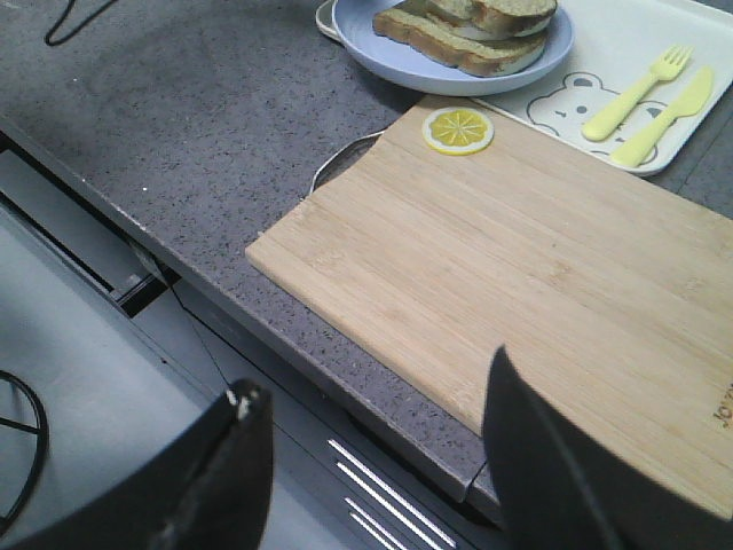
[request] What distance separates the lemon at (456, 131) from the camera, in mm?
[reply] 467 mm
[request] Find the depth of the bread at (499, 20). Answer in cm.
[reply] 47.7 cm
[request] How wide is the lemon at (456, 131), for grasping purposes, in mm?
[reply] 58 mm
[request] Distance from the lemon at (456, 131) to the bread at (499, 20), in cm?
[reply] 10.3 cm
